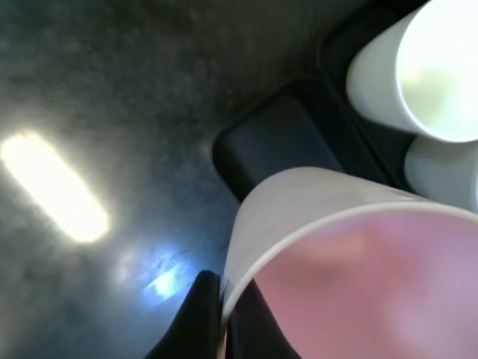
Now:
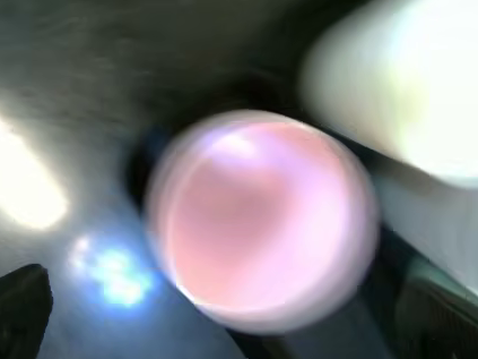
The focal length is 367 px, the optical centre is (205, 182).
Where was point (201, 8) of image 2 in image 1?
[273, 37]
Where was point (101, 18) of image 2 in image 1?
[198, 49]
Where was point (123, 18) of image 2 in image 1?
[214, 48]
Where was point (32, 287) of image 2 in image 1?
on the gripper
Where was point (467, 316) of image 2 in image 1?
on the gripper
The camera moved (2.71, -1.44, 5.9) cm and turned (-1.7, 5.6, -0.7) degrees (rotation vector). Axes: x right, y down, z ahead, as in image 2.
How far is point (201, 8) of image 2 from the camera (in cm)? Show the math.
Same point in image 1: (273, 37)
Lens distortion: small
Without the rotation = (273, 37) rotated by (1.7, -5.6, 0.7) degrees = (239, 27)
Disparity in x = 239 - 201 = 38 px
Pixels from centre = 239 - 205 = 34 px
Depth = (focal length * move right - pixels from centre * move ahead) / disparity = (367 * 2.71 - 34 * 5.9) / 38 = (994.57 - 200.6) / 38 = 793.97 / 38 = 20.9 cm
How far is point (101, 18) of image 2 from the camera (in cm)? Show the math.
Same point in image 1: (198, 49)
Lens distortion: small
Without the rotation = (198, 49) rotated by (1.7, -5.6, 0.7) degrees = (163, 35)
Disparity in x = 163 - 101 = 62 px
Pixels from centre = 163 - 205 = -42 px
Depth = (focal length * move right - pixels from centre * move ahead) / disparity = (367 * 2.71 - (-42) * 5.9) / 62 = (994.57 - (-247.8)) / 62 = 1242.37 / 62 = 20.0 cm
